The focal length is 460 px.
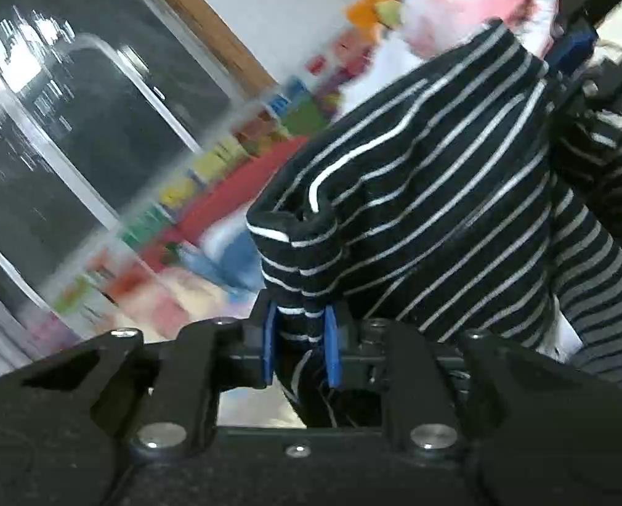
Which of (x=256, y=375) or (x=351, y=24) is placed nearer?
(x=256, y=375)

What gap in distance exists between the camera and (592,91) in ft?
0.532

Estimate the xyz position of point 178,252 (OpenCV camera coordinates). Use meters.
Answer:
(-0.449, 0.004, 1.520)

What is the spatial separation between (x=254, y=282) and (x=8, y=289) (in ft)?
3.037

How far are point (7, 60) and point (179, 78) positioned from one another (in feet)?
2.202

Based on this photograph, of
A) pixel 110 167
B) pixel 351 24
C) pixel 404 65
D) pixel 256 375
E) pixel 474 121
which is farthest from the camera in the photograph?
pixel 351 24

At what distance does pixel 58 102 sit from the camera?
137.1 centimetres

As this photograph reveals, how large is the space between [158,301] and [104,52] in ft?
2.984

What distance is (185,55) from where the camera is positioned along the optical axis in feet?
4.986

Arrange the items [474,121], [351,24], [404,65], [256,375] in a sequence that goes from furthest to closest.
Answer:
[351,24]
[404,65]
[474,121]
[256,375]

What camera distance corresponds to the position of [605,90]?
155 millimetres

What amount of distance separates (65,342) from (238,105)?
1064mm

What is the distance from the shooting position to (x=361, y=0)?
1.680 meters

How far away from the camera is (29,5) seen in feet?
4.250

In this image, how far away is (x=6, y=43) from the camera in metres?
1.283

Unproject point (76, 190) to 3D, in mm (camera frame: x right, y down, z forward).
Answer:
(-810, -199, 1431)

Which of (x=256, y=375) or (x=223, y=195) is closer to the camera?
(x=256, y=375)

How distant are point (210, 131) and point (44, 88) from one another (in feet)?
2.104

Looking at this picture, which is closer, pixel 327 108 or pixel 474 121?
pixel 474 121

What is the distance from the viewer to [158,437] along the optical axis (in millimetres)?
61

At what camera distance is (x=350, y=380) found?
105 millimetres

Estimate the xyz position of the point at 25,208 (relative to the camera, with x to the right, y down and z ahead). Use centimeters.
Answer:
(-98.3, -12.6, 136.4)

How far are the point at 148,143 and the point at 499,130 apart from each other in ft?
5.032
